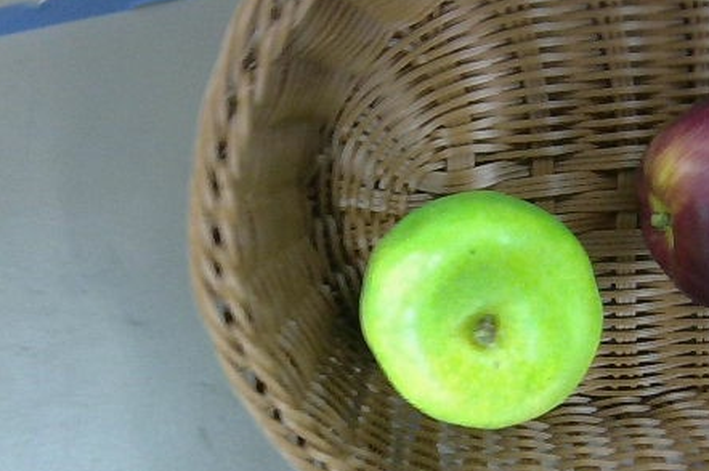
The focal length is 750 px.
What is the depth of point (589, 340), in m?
0.24
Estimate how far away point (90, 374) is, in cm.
31.7
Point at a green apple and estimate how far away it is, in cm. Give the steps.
Position in the image: (480, 297)
Edges: (430, 204), (536, 416)
Size in the image = sqrt((536 - 430)**2 + (416 - 204)**2) = 237 px
Physical size ~ 7.8 cm
Depth = focal length * physical size / size in the image = 750 * 7.8 / 237 = 24.7 cm
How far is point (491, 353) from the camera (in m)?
0.24
